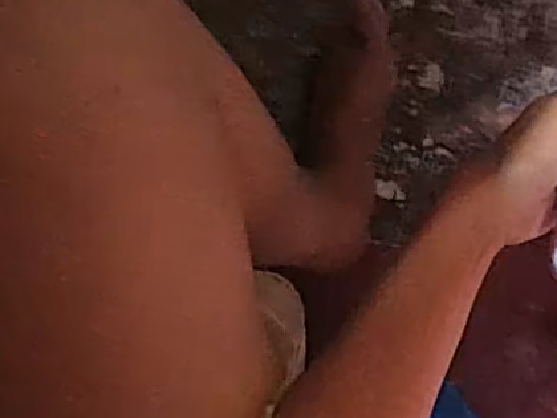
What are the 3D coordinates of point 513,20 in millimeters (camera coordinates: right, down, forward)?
(196, -157, 596)

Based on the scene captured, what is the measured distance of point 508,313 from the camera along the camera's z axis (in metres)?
0.62

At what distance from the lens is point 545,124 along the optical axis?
0.35 meters

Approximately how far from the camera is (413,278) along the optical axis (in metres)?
0.34

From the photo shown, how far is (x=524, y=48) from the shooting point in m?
0.60

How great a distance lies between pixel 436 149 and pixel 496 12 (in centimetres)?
12.6

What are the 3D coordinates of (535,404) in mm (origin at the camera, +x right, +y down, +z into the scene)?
(216, 163, 632)

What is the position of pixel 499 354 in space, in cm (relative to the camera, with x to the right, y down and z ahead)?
(18.6, 12.2, 63.1)

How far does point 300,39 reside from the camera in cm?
61.3

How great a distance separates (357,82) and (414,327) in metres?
0.31

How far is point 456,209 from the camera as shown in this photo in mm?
354

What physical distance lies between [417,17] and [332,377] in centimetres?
37.4

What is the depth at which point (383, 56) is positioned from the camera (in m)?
0.61

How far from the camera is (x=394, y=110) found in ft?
2.01

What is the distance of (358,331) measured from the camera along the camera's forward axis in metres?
0.34
